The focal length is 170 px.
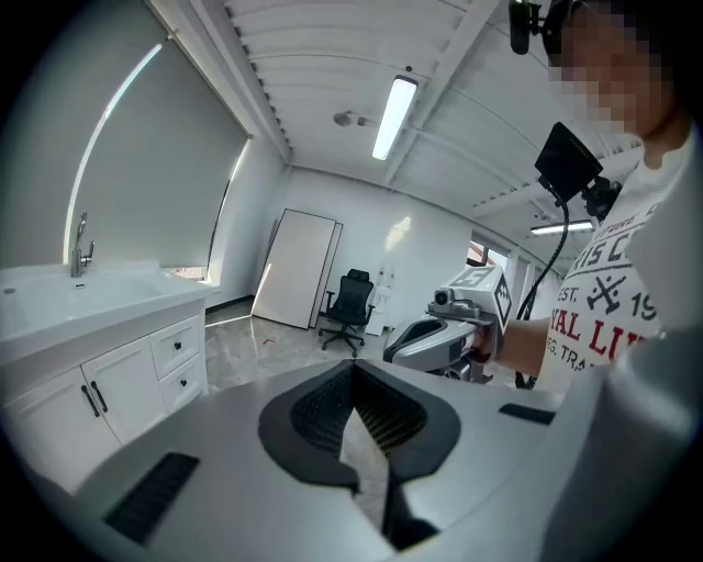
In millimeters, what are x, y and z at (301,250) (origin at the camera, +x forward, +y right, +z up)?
(2597, -811, 490)

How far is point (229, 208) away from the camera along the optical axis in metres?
1.897

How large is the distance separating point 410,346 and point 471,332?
7.3 centimetres

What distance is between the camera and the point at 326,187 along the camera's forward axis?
116.68 inches

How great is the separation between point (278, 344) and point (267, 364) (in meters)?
0.439

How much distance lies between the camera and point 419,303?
124.68 inches

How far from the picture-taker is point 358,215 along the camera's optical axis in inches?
118.48

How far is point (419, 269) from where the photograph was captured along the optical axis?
10.223ft

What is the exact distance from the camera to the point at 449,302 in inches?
7.62

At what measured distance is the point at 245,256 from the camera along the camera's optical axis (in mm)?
2528

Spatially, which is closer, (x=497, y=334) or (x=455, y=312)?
(x=497, y=334)

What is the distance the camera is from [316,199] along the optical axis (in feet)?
9.713

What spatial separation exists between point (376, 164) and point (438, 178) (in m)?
1.151

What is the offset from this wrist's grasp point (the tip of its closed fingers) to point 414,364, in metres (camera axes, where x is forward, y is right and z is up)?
(0.026, 0.049, -0.023)

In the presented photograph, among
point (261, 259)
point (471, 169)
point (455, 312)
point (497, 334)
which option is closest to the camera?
point (497, 334)

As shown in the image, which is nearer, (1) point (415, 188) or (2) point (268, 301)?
(2) point (268, 301)

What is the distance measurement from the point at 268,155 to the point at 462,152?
9.713 feet

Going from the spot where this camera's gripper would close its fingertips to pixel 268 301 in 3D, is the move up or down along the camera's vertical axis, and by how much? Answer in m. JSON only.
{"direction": "down", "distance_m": 0.263}

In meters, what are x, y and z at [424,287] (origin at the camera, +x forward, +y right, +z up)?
(3.151, 1.455, -0.121)

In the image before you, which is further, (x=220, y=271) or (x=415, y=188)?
(x=415, y=188)

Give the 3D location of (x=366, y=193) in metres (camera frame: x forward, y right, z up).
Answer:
(3.009, 0.286, 1.709)

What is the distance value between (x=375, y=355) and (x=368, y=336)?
0.625 m

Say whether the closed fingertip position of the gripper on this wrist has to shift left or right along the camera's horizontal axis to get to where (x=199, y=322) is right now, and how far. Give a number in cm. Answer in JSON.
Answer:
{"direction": "left", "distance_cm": 81.0}

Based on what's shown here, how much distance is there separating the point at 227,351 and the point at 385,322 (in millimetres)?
2581

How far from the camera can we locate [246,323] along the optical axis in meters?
2.054

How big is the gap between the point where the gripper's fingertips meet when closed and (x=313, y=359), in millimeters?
1889

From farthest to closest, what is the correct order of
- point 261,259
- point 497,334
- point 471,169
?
point 261,259
point 471,169
point 497,334
